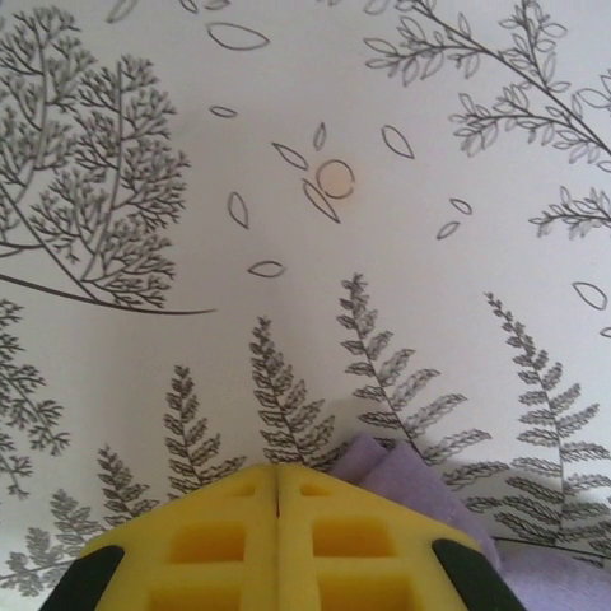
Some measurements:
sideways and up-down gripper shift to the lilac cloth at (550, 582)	5.8 cm to the right, then 2.6 cm down
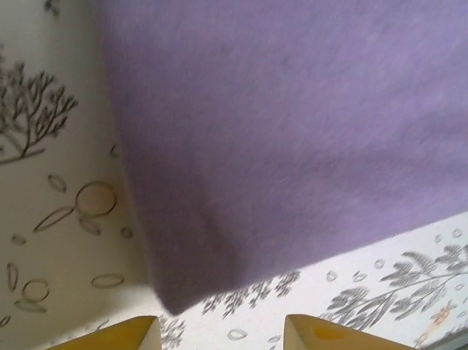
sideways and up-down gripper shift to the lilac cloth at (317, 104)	2.5 cm to the right, then 4.8 cm up
